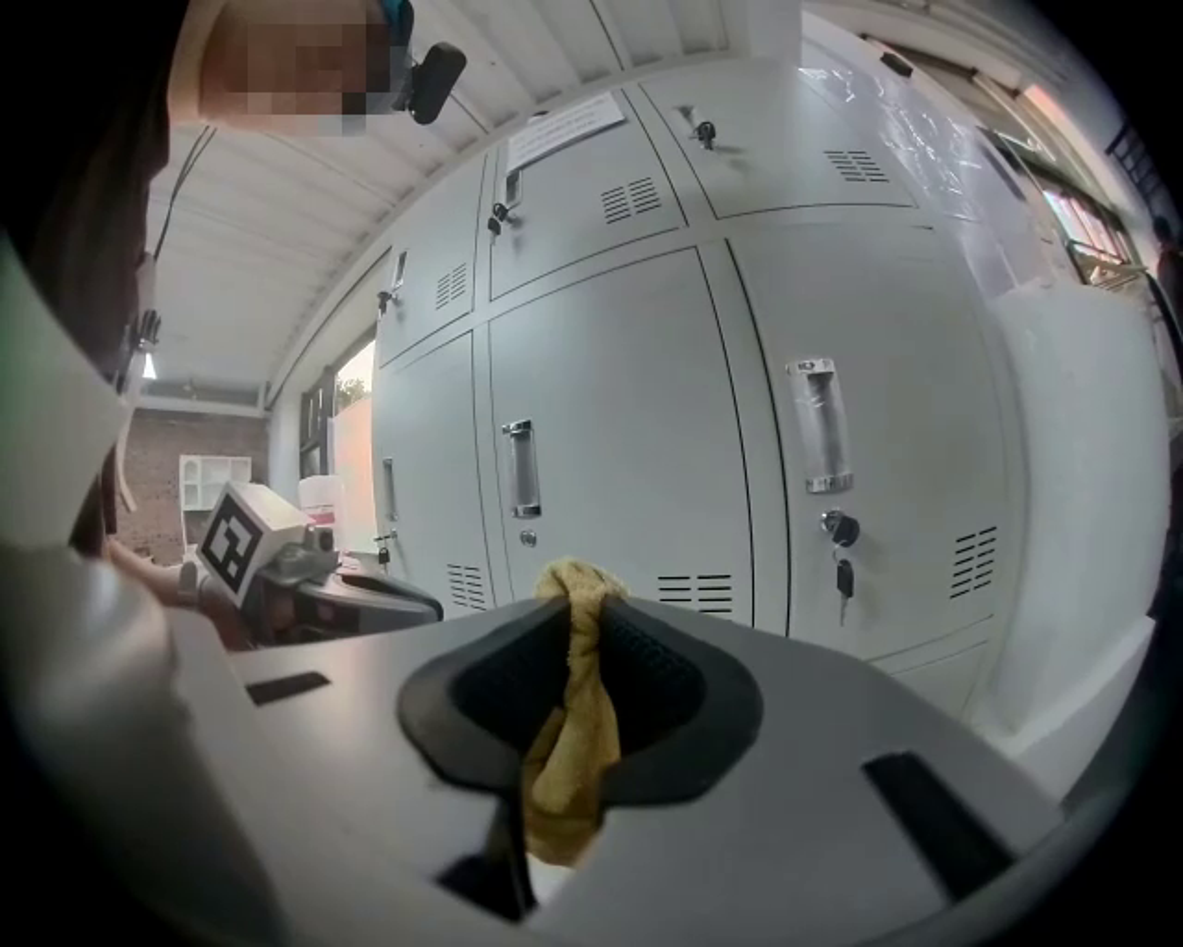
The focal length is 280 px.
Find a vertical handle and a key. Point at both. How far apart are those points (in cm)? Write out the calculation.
Vertical handle: pixel (524, 468), depth ≈ 30.9 cm
Key: pixel (843, 563), depth ≈ 15.8 cm
Difference across the image ≈ 27.0 cm
Depth difference = 30.9 - 15.8 = 15.1 cm
Distance = √(difference across the image² + depth difference²) = √(27.0² + 15.1²) = 30.9 cm
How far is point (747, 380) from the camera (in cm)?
21.8
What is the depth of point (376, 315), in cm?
175.0
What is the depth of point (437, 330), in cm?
37.9
